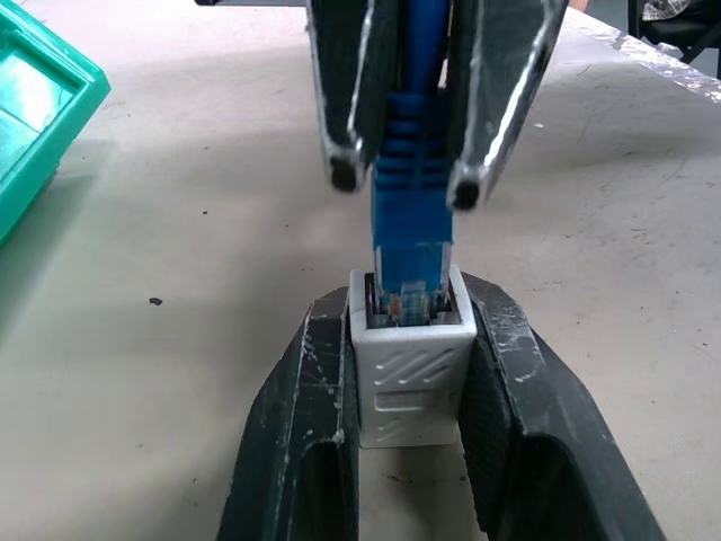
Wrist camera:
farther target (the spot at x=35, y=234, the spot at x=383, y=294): The spot at x=35, y=234
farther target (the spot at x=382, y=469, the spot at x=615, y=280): The spot at x=615, y=280
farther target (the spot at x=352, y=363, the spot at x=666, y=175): The spot at x=666, y=175
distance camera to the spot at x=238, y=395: 99 mm
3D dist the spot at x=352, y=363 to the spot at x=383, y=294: 12 mm
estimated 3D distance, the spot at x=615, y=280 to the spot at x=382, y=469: 80 mm
